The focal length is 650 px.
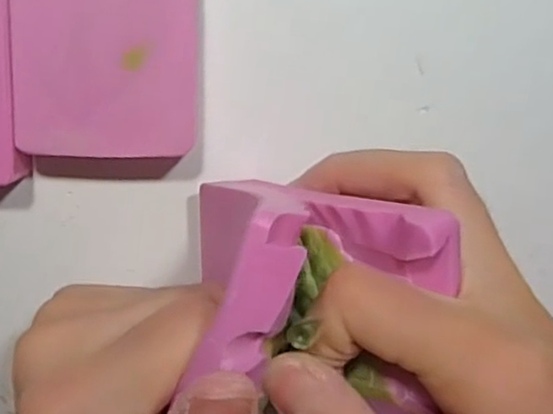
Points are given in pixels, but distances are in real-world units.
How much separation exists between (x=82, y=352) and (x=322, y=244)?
6.8cm

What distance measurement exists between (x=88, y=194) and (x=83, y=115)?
0.113 feet

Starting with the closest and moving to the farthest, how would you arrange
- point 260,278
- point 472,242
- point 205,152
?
1. point 260,278
2. point 472,242
3. point 205,152

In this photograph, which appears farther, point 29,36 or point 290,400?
point 29,36

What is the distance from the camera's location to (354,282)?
15.6 centimetres

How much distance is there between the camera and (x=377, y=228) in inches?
6.48

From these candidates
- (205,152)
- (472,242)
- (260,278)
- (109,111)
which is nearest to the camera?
(260,278)

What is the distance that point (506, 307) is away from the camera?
6.35 inches

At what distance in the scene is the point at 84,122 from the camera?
18.9cm

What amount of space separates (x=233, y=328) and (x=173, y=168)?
8.6 centimetres

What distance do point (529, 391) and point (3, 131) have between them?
15.3 cm

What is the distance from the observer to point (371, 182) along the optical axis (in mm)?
182

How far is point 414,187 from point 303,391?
60mm

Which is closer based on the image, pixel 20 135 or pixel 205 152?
pixel 20 135

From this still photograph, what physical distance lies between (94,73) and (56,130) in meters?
0.021

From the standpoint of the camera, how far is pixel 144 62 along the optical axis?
0.614 feet

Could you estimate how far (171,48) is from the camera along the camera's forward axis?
0.617 feet

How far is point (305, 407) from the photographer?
0.490ft

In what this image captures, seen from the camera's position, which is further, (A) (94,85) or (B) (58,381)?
(A) (94,85)

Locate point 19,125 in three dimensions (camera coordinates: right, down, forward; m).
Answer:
(-0.077, -0.024, 0.188)

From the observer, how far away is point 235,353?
142mm

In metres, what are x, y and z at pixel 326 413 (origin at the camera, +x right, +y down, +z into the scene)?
(0.011, 0.046, 0.149)

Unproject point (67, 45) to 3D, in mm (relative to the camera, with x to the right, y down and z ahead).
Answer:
(-61, -47, 184)
